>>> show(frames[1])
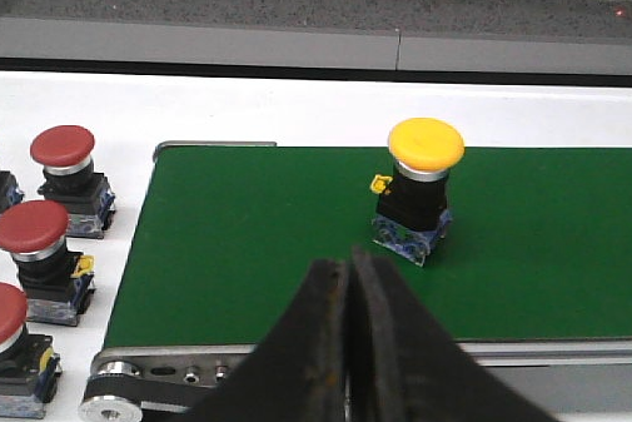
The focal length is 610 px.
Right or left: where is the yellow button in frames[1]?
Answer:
right
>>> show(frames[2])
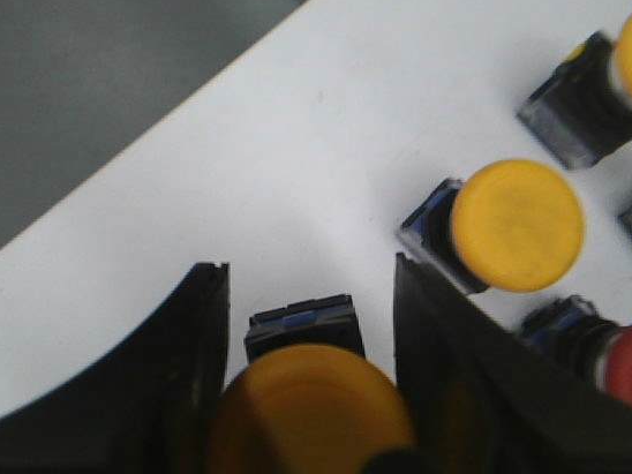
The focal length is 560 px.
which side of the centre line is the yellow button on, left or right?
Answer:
right
